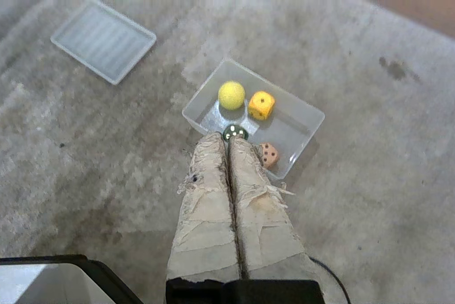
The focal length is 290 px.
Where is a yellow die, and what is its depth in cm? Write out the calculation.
Location: (262, 103)
Endpoints: (254, 118), (267, 93)
Size in pixels = sqrt((267 - 254)^2 + (118 - 93)^2) = 28 px
True size: about 6.4 cm
Depth = focal length * true size / size in pixels = 290 * 6.4 / 28 = 66.3 cm
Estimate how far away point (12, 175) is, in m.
0.717
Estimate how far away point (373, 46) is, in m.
0.718
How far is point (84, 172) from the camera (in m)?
0.698
